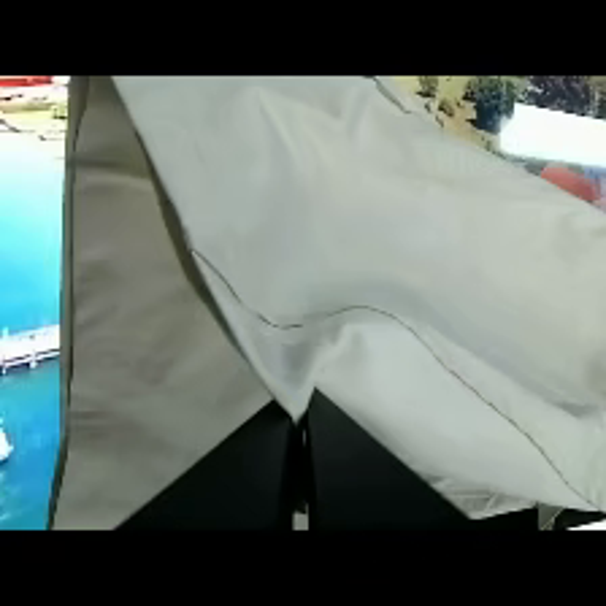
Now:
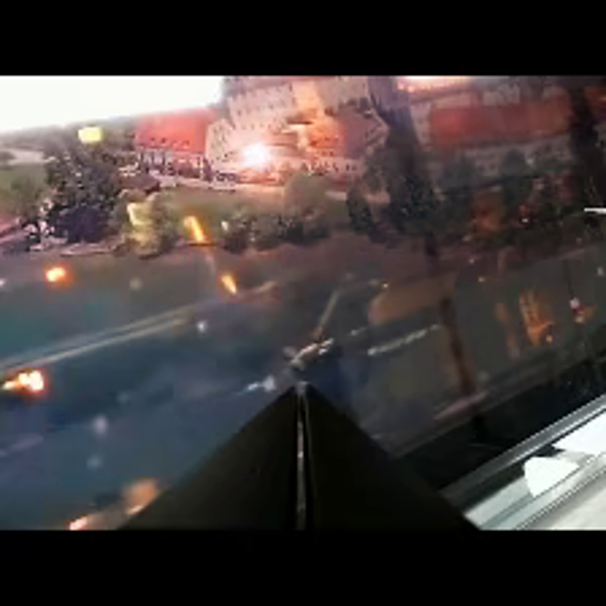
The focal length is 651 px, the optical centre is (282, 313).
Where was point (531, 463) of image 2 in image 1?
out of view
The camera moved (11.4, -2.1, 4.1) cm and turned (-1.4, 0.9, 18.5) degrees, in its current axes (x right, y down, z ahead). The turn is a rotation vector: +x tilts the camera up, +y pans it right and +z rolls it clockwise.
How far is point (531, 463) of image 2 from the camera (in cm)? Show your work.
Same point in image 1: out of view, so can't triangulate
Depth by eye ≈ 49.3 cm
